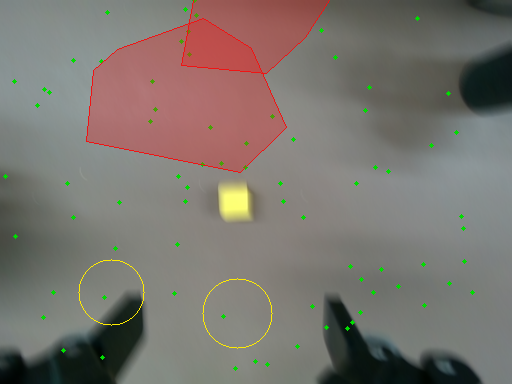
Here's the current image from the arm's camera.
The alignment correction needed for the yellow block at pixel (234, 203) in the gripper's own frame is three centimetres left and zero centimetres up.
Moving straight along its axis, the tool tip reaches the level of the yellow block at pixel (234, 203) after thirty-seven centimetres.
